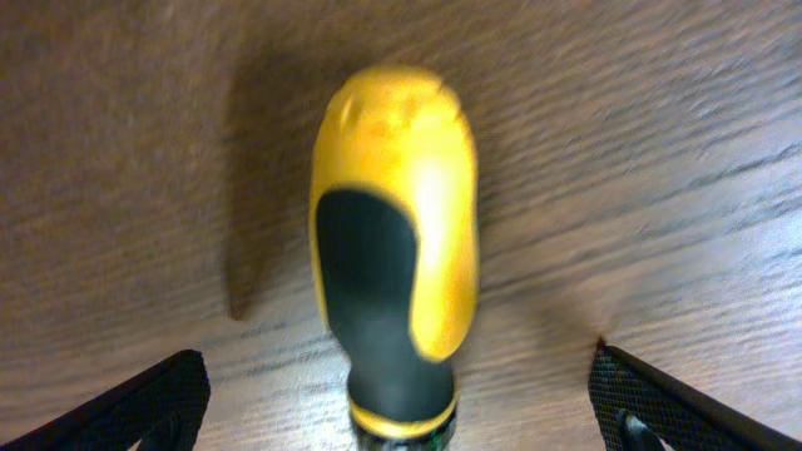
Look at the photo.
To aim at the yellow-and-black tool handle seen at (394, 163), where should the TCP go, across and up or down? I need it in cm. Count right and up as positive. [+0.0, +5.5]
